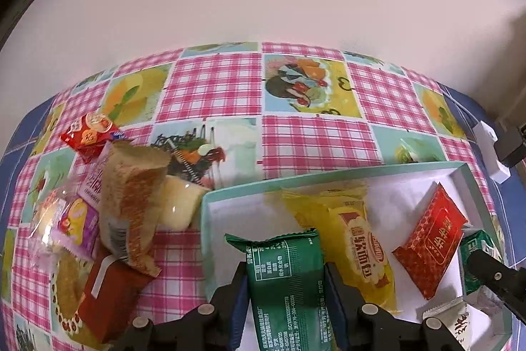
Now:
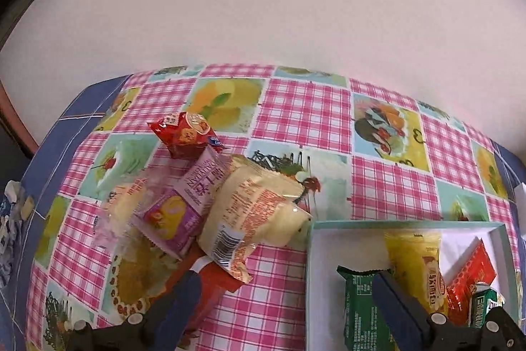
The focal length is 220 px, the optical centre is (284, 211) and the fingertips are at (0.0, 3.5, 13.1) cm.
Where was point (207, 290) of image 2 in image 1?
[119, 290]
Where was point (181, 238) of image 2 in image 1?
[88, 241]
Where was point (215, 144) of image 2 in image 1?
[118, 139]
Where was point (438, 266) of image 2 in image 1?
[366, 223]
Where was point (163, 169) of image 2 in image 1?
[80, 177]
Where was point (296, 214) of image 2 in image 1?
[189, 190]
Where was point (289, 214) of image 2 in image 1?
[180, 191]
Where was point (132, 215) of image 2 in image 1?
[50, 228]
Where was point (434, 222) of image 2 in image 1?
[370, 169]
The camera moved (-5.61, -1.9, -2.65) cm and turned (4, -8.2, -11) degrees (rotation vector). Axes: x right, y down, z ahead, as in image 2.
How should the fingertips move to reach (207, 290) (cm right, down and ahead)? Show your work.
In image 1: (119, 290)
Lens distortion: too large to triangulate
Depth ≈ 16.0 cm
Right of the camera ≈ -6.2 cm
Down from the camera ≈ 6.3 cm
Offset = (right, down, depth) - fingertips = (-6.2, 6.3, 16.0) - (0.0, 3.5, 13.1) = (-6.2, 2.8, 2.9) cm
Between the fingers? no
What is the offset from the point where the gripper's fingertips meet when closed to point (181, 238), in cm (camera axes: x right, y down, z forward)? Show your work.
In image 1: (88, 241)
Lens distortion: too large to triangulate
Depth ≈ 17.5 cm
Right of the camera ≈ -8.9 cm
Down from the camera ≈ 2.4 cm
Offset = (right, down, depth) - fingertips = (-8.9, 2.4, 17.5) - (0.0, 3.5, 13.1) = (-8.9, -1.1, 4.4) cm
Between the fingers? no
